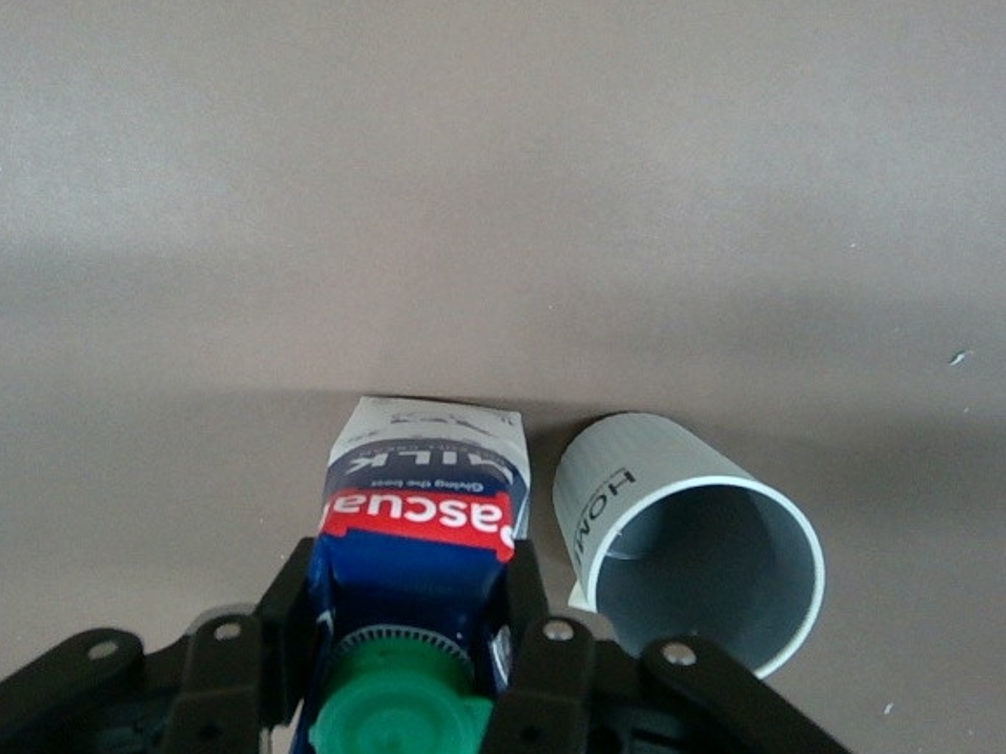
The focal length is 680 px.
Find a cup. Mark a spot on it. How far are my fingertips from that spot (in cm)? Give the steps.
Where the fingertips would meet: at (413, 602), depth ~ 16.4 cm
Cup: at (683, 544), depth ~ 31.4 cm
Forward = object depth - fingertip depth = 31.4 - 16.4 = 15.0 cm
Right of the fingertips ~ 11.7 cm
Down from the fingertips ~ 3.0 cm
Total distance = sqrt(forward**2 + right**2 + down**2) = sqrt(15.0**2 + 11.7**2 + 3.0**2) = 19.3 cm
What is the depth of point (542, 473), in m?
0.320
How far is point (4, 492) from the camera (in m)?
0.318
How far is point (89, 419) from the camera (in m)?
0.313
